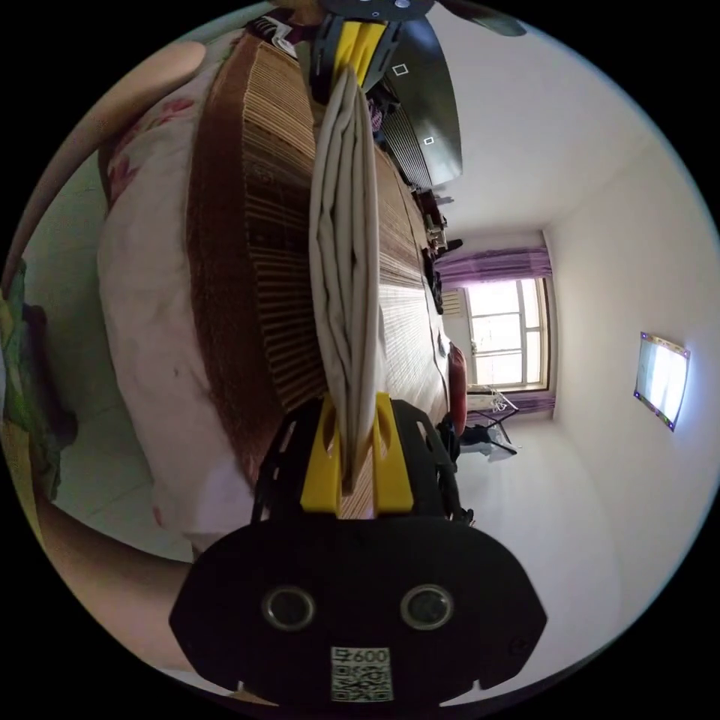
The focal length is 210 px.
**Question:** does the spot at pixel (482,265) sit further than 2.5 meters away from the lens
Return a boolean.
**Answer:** True

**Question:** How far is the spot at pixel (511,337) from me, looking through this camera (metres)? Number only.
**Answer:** 3.95

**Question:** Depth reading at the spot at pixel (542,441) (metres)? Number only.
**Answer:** 3.20

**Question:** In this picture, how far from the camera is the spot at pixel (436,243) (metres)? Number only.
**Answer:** 2.41

